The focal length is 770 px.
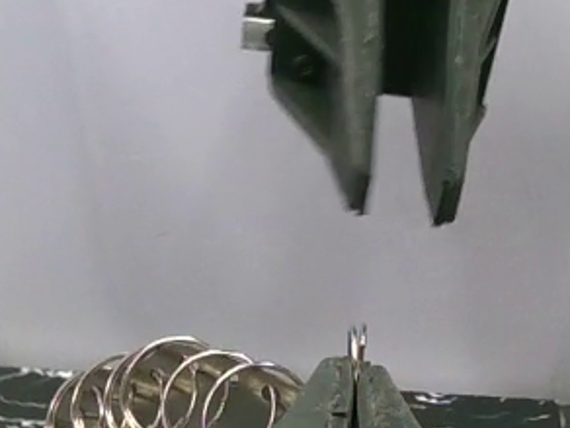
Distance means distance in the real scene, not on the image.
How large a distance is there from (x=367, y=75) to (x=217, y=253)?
1.987 feet

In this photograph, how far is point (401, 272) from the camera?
2.444ft

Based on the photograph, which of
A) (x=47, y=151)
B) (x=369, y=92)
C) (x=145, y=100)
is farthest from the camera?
(x=47, y=151)

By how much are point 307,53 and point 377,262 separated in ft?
1.734

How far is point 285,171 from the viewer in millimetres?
728

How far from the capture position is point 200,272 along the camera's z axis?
31.15 inches

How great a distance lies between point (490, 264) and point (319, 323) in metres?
0.186

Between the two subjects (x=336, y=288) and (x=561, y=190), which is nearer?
(x=561, y=190)

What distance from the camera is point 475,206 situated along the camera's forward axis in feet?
2.311

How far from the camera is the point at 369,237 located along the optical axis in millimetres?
737

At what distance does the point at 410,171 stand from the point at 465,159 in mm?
528

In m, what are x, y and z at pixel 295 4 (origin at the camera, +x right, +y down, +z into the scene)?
(0.004, -0.059, 0.225)

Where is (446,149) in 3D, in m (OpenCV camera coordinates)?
(0.039, -0.016, 0.186)

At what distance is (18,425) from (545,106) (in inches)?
22.84

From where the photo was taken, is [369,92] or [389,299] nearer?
[369,92]

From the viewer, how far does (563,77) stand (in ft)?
2.117

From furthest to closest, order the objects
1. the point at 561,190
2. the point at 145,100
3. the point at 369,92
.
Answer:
the point at 145,100 > the point at 561,190 > the point at 369,92

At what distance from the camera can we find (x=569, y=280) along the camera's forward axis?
2.348 ft

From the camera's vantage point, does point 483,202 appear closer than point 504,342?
Yes

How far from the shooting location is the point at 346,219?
735mm

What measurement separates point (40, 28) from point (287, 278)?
1.058 ft

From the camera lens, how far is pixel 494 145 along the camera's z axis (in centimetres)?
68.0

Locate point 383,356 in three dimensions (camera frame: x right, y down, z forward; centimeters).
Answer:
(10.3, 14.9, 78.4)
